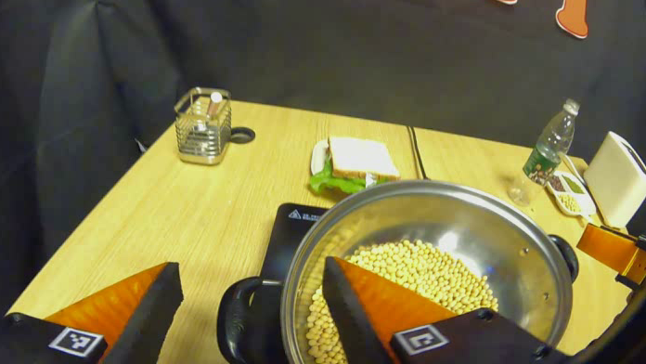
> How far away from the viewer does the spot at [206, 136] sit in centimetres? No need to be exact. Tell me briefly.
About 41 cm from the camera.
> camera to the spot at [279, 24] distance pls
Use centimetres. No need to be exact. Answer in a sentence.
It's roughly 56 cm from the lens.
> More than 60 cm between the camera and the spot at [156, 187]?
no
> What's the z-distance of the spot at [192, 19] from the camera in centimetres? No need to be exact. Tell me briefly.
Close to 54 cm.
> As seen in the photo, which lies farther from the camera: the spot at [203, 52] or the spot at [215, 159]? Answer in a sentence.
That would be the spot at [203, 52].
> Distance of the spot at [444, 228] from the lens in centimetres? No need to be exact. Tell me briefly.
Estimated at 32 cm.
